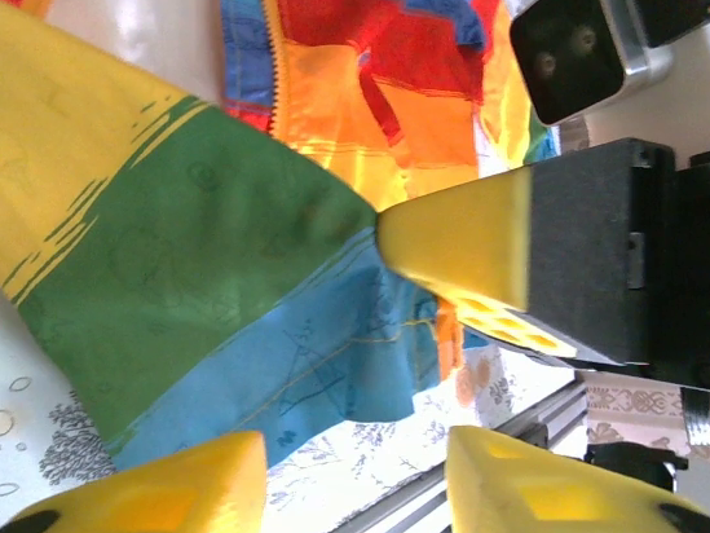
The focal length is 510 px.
the point at (84, 216) distance from lens: 13.6 cm.
the point at (79, 250) distance to camera: 13.7 cm.
Euclidean the point at (79, 250)–the point at (267, 118): 13.7 cm.
the point at (184, 4)/the point at (675, 87) farther from lens: The point at (184, 4).
closest between the point at (153, 502) and the point at (76, 227): The point at (153, 502).
